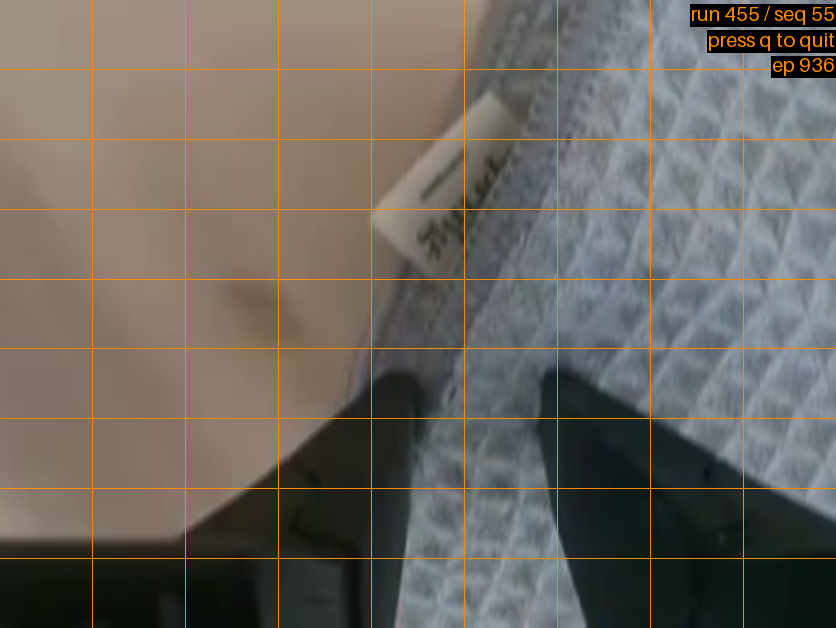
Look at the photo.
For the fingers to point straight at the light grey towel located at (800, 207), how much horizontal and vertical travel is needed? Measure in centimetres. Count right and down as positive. [4.5, -3.0]
